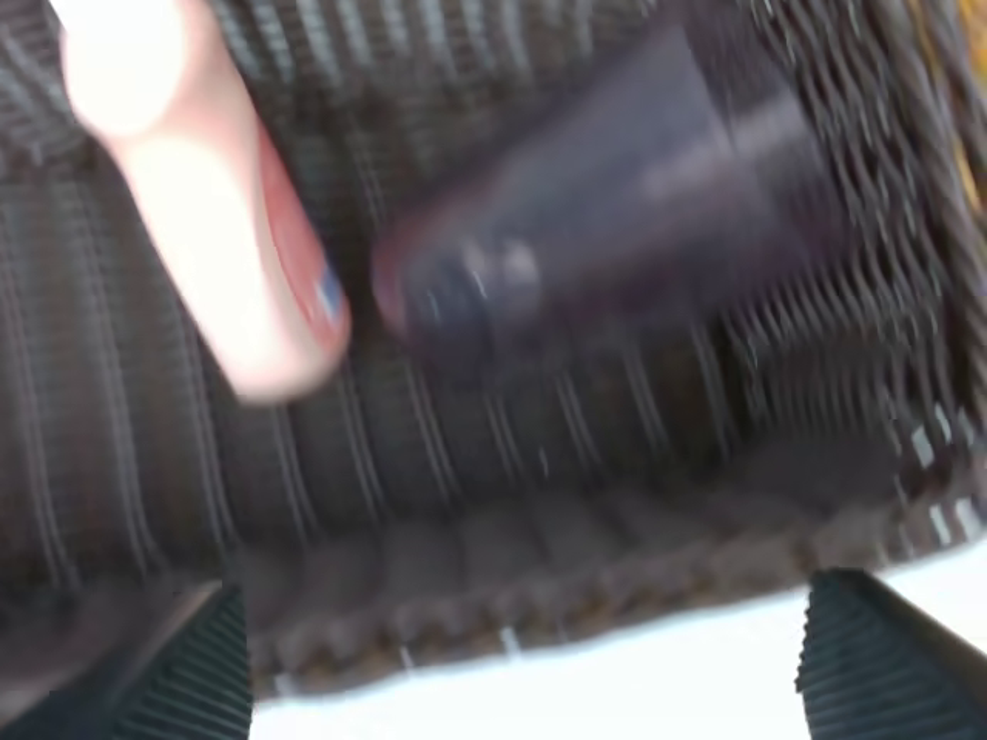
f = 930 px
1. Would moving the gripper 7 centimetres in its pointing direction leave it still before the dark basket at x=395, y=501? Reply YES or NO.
YES
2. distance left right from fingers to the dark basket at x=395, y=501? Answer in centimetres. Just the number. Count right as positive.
-3.4
